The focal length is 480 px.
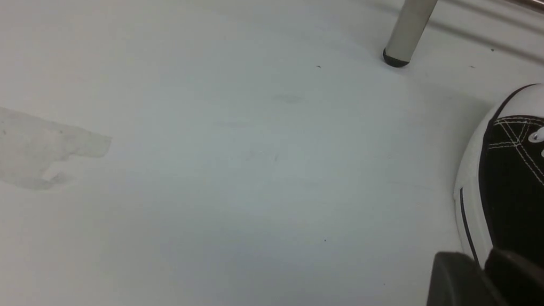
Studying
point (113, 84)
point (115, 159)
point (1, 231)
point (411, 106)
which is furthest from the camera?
point (411, 106)

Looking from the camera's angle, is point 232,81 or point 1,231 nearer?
point 1,231

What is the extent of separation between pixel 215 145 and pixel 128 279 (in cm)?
9.5

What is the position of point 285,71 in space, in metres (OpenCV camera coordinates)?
(0.010, -0.058, 0.347)

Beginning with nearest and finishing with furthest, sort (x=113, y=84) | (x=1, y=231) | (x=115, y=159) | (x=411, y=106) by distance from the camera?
(x=1, y=231), (x=115, y=159), (x=113, y=84), (x=411, y=106)

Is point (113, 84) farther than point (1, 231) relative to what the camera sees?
Yes

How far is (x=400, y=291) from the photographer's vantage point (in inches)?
9.42

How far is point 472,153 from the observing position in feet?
0.982

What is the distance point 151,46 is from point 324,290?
0.203 meters

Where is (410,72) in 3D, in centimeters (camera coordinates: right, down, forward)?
(11.0, -6.4, 38.3)

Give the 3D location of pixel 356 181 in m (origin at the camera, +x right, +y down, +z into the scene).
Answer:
(0.051, 0.017, 0.286)

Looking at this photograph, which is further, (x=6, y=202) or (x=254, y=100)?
(x=254, y=100)

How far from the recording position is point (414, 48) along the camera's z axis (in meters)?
0.371

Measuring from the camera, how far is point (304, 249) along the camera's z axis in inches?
9.65

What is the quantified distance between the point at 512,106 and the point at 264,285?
0.637 feet

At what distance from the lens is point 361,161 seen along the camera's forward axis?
300 mm

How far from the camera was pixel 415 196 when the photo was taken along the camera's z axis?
0.947 ft

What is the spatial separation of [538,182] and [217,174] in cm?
16.8

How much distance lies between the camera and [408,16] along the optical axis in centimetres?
35.5

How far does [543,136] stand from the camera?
0.872 ft

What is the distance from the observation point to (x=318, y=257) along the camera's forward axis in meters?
0.243

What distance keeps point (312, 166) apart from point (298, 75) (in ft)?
0.289

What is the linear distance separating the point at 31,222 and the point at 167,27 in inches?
7.11
